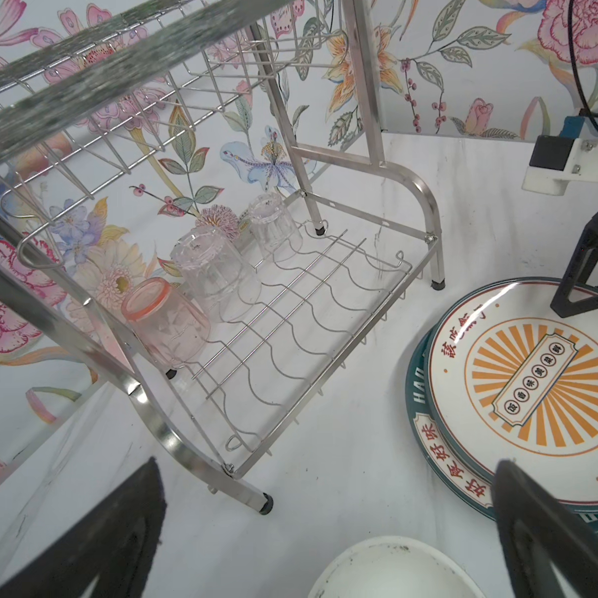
1. What's the camera's distance to the pink translucent tumbler? Round it.
37 centimetres
2. distance camera the white plate located at x=573, y=395
Round it.
29 centimetres
3. I'd like the real length of the pink translucent tumbler, please. Round it.
10 centimetres
